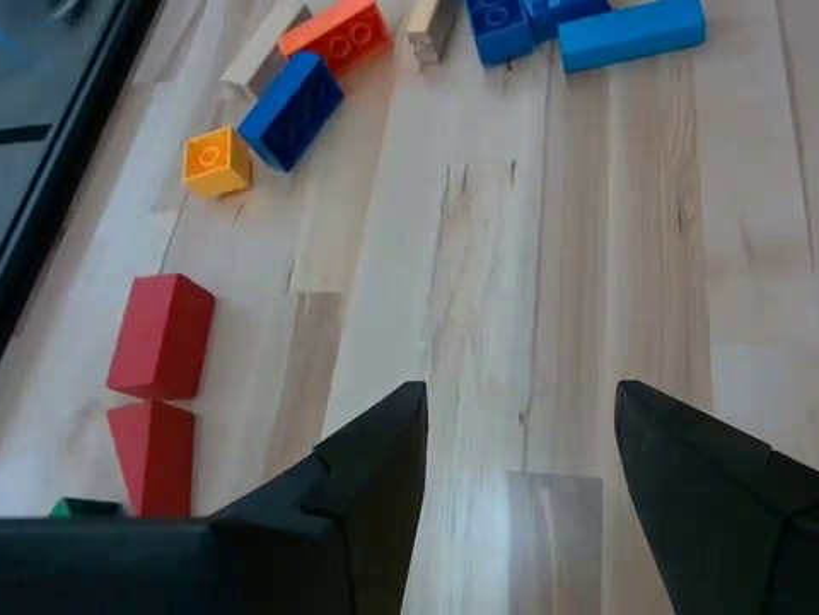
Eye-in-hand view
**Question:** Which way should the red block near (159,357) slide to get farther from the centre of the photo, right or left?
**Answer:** left

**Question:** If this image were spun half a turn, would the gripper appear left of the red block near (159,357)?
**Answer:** yes

